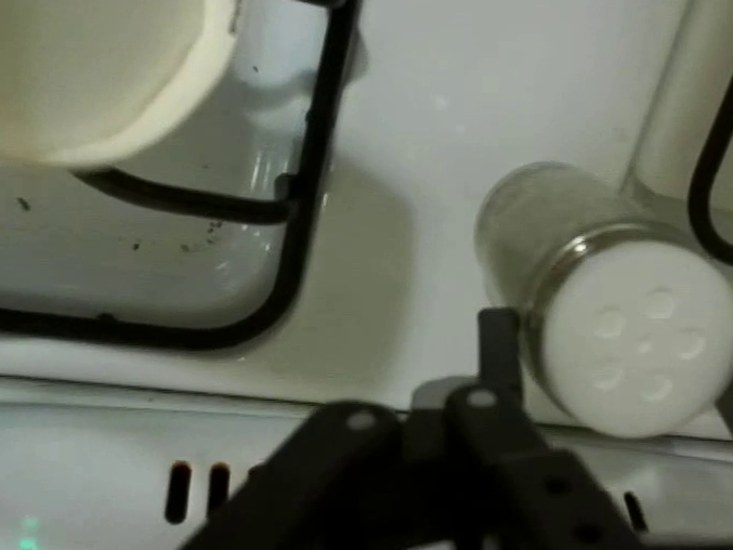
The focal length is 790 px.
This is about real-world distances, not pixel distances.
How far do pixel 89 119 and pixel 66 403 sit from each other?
17.6 centimetres

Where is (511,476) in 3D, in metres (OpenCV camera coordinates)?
(0.018, 0.025, 0.095)

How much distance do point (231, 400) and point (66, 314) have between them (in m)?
0.056

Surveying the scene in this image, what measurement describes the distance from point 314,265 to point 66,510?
0.096m

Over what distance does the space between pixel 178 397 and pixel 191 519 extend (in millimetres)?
43

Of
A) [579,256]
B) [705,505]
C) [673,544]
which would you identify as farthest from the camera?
[705,505]

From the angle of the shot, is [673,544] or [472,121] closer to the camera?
[673,544]

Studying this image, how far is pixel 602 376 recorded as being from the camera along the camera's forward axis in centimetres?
14.7

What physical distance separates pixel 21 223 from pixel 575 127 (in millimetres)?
165

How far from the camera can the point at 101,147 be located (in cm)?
10.3

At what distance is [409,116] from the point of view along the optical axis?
237mm

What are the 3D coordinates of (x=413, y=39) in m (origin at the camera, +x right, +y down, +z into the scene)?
(0.014, -0.067, 0.228)

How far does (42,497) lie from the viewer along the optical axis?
0.759 ft

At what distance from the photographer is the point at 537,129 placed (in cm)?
24.3

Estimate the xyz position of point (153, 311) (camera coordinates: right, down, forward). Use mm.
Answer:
(-65, 11, 255)

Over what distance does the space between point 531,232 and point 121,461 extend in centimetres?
14.8

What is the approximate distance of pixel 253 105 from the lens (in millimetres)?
232

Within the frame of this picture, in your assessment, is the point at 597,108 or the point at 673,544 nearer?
the point at 673,544

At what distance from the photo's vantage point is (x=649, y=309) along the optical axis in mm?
143

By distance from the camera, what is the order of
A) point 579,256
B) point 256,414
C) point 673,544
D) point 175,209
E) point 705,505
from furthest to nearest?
point 705,505 > point 256,414 > point 175,209 > point 579,256 > point 673,544

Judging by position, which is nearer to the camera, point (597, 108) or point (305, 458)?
point (305, 458)

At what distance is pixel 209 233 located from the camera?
0.247 meters

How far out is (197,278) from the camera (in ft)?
0.827
